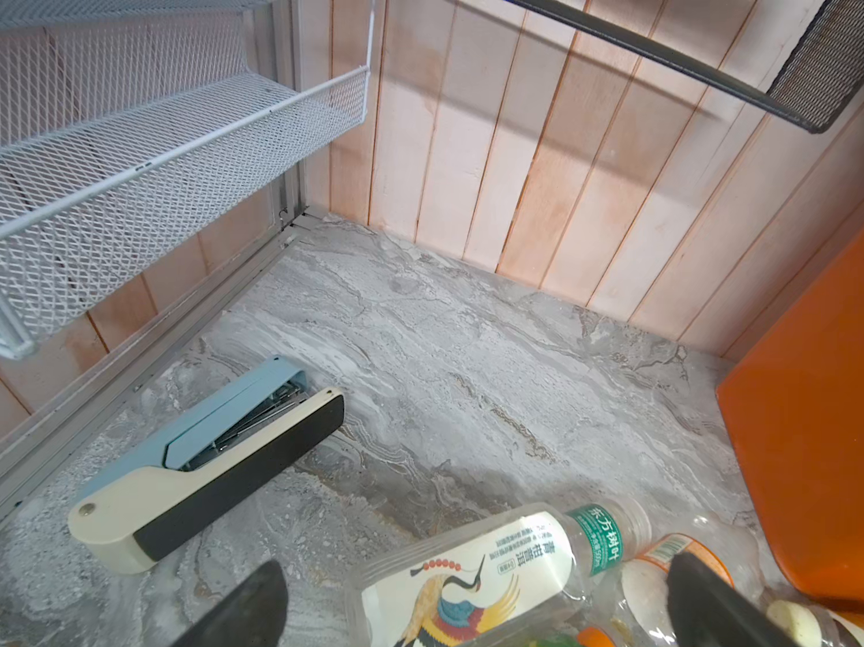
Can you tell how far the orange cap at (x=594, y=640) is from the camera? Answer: 22.1 cm
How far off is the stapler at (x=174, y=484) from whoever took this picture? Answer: 21.9 cm
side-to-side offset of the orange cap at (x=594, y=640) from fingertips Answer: right 6.8 cm
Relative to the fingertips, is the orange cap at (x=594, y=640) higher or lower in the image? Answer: lower
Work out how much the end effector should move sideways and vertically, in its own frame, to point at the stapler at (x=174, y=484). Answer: left 16.8 cm and down 7.0 cm
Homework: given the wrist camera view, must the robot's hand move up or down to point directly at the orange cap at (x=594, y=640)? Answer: down
